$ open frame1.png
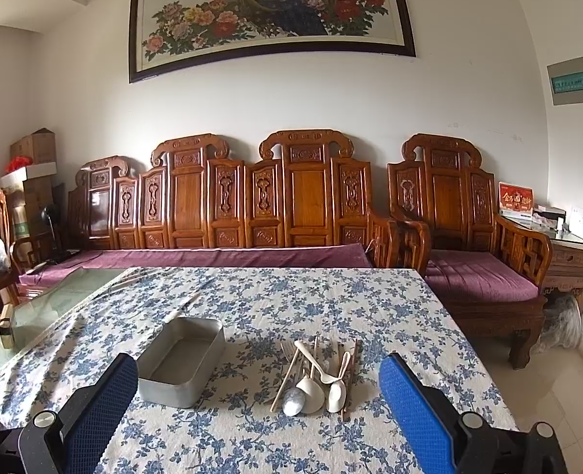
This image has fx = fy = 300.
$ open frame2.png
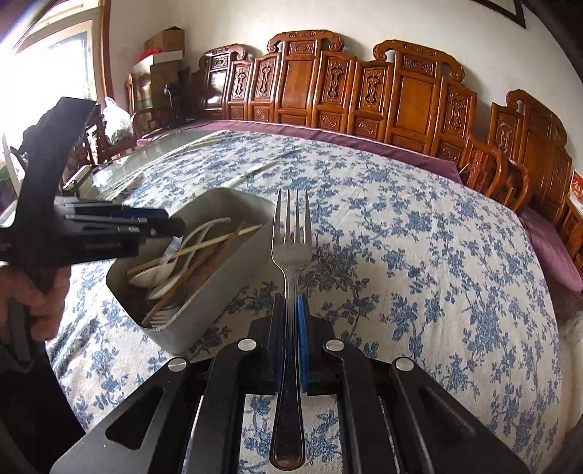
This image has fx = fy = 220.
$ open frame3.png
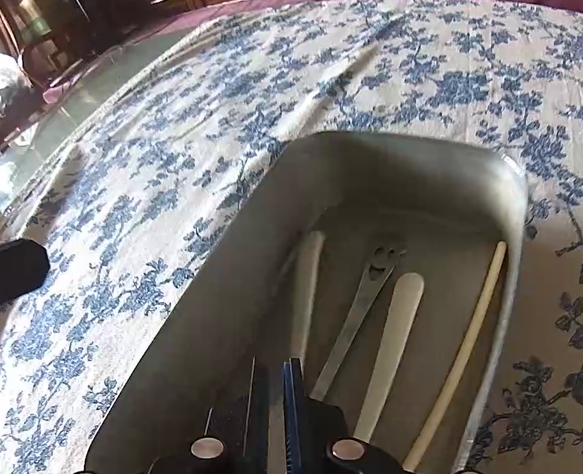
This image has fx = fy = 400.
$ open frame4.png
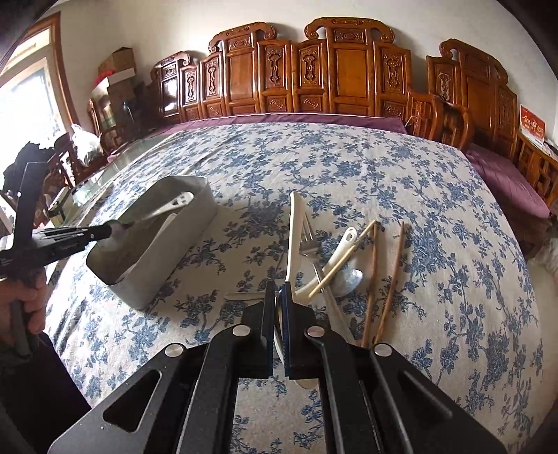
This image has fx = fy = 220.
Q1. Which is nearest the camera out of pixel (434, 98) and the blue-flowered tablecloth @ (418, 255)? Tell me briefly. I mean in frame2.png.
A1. Going with the blue-flowered tablecloth @ (418, 255).

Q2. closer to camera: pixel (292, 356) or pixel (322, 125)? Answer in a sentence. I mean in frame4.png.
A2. Pixel (292, 356) is in front.

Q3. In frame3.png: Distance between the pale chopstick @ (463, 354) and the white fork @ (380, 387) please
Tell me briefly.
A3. Estimated: 1.6 in.

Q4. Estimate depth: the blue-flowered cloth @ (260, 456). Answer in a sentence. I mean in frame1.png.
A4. It's 12.5 in away.

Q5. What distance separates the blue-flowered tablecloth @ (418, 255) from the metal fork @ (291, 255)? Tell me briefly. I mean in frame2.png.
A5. Around 9.0 in.

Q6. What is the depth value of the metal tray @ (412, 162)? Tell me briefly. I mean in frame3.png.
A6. 7.6 in, roughly.

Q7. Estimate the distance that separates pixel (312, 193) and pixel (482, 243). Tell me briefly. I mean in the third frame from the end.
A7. Around 13.5 in, point to point.

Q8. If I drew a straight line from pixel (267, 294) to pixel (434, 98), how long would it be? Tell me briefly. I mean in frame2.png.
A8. Somewhere around 49.8 in.

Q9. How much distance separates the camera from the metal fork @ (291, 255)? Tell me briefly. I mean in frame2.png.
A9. 5.8 in or so.

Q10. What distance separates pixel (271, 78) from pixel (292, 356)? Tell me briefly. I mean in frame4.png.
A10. 56.3 in

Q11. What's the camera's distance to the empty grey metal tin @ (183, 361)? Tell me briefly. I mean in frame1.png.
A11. 20.4 in from the camera.

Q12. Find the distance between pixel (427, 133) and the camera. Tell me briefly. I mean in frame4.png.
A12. Close to 23.3 in.

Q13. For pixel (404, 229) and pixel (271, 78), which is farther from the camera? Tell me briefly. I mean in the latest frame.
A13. Probably pixel (271, 78).

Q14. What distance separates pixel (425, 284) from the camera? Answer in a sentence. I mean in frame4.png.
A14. I'd say 7.7 in.

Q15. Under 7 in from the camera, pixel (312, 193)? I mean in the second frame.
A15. nope

